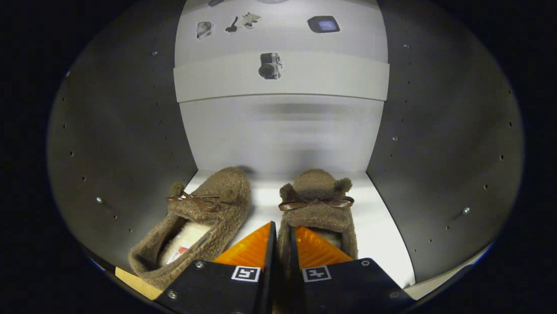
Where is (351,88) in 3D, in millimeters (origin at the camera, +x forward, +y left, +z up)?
(194, -100, 108)

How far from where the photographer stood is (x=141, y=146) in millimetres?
152

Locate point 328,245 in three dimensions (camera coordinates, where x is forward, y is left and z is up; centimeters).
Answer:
(9.5, -3.4, -7.0)

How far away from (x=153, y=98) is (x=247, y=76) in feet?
0.44

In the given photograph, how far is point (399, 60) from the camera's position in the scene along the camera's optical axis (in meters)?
0.13

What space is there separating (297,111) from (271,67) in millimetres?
80

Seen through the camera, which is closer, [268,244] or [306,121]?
[268,244]

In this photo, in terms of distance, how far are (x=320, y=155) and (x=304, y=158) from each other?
0.03m

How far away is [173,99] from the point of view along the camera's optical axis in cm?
20.5

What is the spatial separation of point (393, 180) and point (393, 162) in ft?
0.09

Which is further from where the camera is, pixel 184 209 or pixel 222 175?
pixel 222 175

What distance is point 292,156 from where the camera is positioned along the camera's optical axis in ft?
0.87

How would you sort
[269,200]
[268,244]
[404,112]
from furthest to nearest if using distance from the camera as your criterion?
[269,200], [404,112], [268,244]

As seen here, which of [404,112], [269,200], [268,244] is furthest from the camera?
[269,200]

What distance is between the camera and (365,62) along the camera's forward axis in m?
0.17

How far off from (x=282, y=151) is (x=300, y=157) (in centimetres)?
3.3

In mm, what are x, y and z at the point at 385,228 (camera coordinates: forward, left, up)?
(165, -140, -110)

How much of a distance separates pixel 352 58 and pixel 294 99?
0.11 m

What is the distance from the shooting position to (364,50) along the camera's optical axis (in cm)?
16.0

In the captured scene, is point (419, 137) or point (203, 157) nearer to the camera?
point (419, 137)

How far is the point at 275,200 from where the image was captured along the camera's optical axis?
0.752 ft

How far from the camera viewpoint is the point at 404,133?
164 mm

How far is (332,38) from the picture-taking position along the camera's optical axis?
0.519 feet
